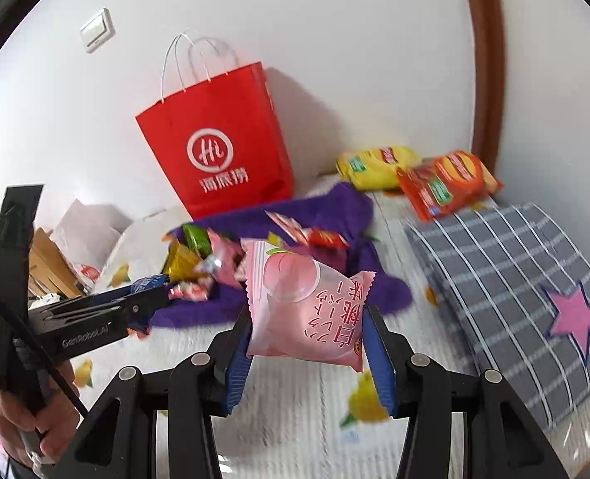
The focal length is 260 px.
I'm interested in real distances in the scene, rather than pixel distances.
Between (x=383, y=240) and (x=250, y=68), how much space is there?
0.33 m

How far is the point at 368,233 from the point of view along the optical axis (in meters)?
0.39

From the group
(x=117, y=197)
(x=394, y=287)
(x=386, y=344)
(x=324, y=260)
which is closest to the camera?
(x=386, y=344)

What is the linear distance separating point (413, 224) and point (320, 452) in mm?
316

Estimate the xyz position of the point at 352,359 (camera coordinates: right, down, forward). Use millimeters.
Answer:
(26, 55, 106)

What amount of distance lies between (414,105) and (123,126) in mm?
664

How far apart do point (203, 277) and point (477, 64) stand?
699 millimetres

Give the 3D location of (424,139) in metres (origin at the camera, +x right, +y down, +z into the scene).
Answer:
(0.299, -0.236, 0.511)

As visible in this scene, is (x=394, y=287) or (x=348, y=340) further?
(x=394, y=287)

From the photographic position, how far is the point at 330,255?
1.074 feet

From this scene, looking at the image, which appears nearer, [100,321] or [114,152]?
[100,321]

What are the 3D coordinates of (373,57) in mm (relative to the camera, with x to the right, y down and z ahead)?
(147, -359, 390)

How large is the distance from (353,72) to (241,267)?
16.52 inches

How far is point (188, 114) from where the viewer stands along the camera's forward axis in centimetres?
35.9

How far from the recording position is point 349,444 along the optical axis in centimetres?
18.4

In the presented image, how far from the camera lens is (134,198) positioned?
609 mm

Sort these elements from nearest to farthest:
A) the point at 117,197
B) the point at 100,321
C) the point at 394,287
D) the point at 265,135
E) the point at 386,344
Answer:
the point at 386,344
the point at 100,321
the point at 394,287
the point at 265,135
the point at 117,197

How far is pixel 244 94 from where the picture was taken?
345 millimetres

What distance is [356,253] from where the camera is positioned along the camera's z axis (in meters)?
0.32

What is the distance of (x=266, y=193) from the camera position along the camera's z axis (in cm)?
48.1

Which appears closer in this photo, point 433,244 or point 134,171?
point 433,244

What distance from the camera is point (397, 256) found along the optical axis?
1.124 feet

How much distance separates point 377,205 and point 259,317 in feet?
1.25
